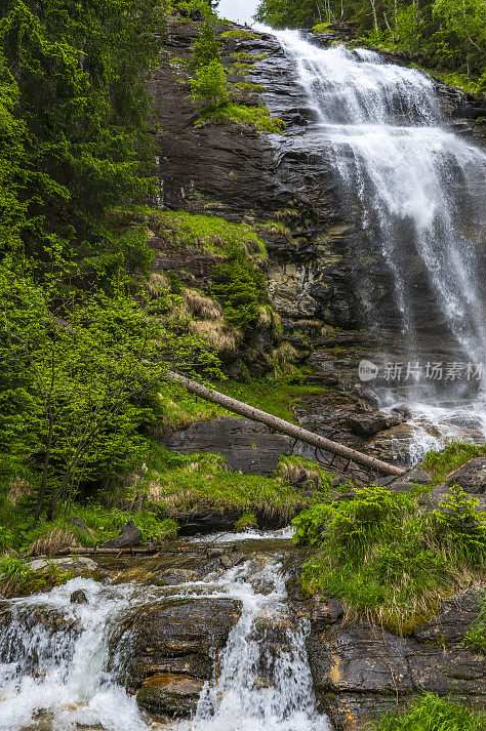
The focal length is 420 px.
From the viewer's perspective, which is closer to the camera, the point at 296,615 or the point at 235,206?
the point at 296,615

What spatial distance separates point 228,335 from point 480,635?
1142 cm

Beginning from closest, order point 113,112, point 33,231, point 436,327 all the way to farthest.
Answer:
point 33,231, point 113,112, point 436,327

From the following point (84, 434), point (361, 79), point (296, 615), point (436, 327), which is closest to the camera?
point (296, 615)

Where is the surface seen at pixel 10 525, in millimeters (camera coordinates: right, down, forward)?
(-3880, 2674, 7088)

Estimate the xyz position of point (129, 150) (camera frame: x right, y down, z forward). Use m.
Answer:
(-3.12, -5.94, 11.79)

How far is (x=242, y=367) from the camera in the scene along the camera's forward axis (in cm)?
1460

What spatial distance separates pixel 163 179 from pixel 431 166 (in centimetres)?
1326

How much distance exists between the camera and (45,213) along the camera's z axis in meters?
10.7

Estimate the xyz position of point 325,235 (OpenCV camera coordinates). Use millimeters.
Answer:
(3753, -5911, 19265)

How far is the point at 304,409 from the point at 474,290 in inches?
402

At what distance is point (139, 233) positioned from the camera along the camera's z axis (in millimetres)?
11616

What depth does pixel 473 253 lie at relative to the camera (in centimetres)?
1902

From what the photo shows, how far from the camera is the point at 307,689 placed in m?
3.98

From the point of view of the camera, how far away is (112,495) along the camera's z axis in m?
9.14

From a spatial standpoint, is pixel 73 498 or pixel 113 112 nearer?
pixel 73 498

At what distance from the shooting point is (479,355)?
17.4 meters

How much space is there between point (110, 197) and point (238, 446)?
7.61 m

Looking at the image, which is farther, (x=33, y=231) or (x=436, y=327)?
(x=436, y=327)

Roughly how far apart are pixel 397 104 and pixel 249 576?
1133 inches

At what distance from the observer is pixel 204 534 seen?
9.06 meters

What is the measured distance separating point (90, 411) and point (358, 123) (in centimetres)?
2383

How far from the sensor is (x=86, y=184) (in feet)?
35.8
